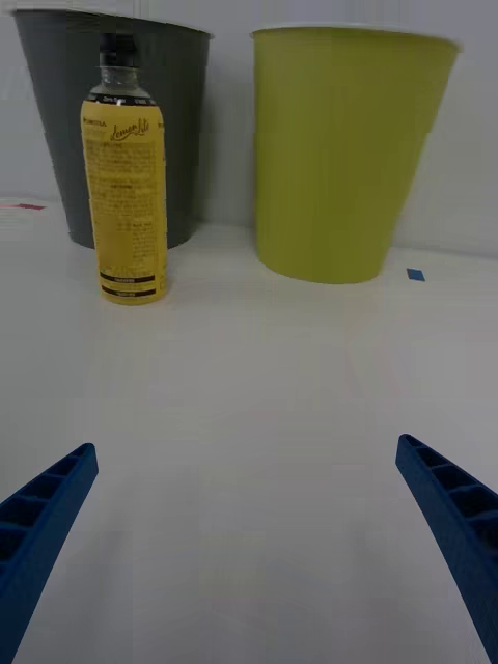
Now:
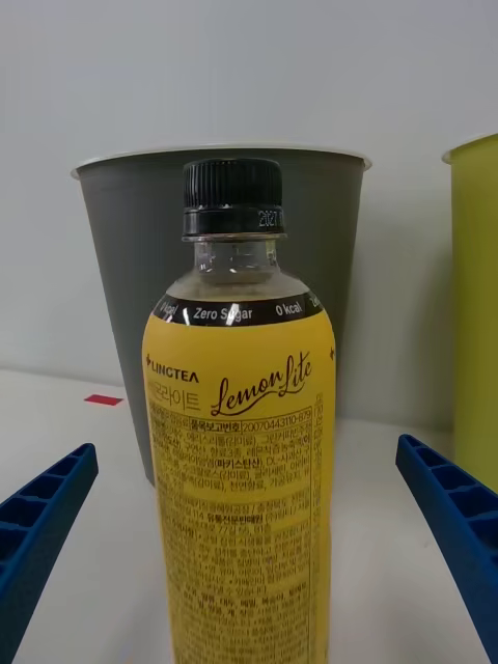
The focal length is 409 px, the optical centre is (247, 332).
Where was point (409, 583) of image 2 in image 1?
[215, 274]
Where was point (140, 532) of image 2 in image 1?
[73, 259]
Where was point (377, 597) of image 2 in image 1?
[198, 277]
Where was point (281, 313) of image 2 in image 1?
[137, 102]
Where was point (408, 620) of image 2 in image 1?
[210, 282]
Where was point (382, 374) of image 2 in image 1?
[230, 192]
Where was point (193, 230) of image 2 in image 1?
[101, 63]
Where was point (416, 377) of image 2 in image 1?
[251, 194]
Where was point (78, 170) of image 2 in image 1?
[15, 11]
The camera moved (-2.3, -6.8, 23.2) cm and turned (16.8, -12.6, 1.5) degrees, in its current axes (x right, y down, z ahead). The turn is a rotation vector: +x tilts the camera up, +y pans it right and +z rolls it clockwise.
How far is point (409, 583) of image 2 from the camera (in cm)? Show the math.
Match in image 1: (215, 274)
Lens distortion: small
With the camera's turn undone = (215, 274) rotated by (-16.8, 12.6, -1.5) degrees = (306, 395)
Shift in y = 395 - 583 = -188 px
Pixels from centre = 395 - 332 = 63 px
Depth = (focal length × move down - pixels from centre × move ahead) / shift = (409 × (-6.8) - 63 × 23.2) / (-188) = (-2781.2 - 1461.6) / (-188) = -4242.8 / (-188) = 22.6 cm
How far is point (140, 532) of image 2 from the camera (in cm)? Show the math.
Match in image 1: (73, 259)
Lens distortion: small
With the camera's turn undone = (73, 259) rotated by (-16.8, 12.6, -1.5) degrees = (173, 384)
Shift in y = 384 - 532 = -148 px
Pixels from centre = 384 - 332 = 52 px
Depth = (focal length × move down - pixels from centre × move ahead) / shift = (409 × (-6.8) - 52 × 23.2) / (-148) = (-2781.2 - 1206.4) / (-148) = -3987.6 / (-148) = 26.9 cm
